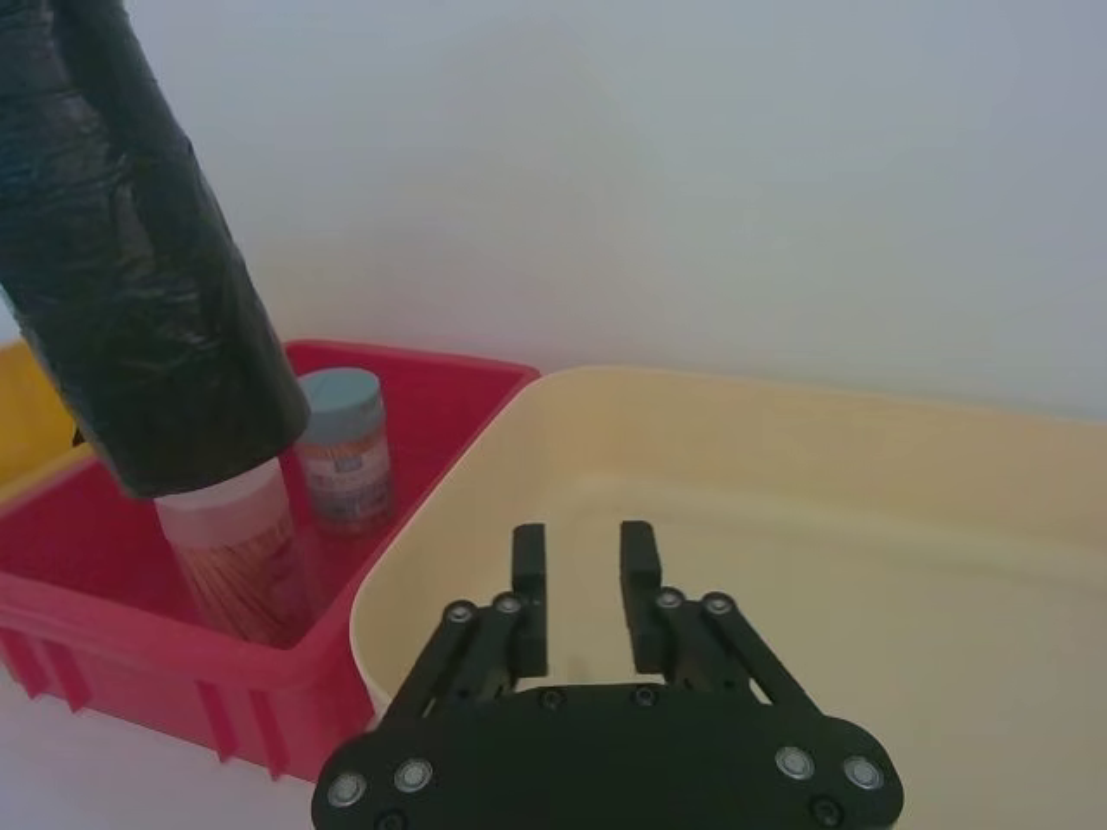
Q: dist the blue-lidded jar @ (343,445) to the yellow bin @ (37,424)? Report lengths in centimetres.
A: About 27.4 centimetres, straight-line.
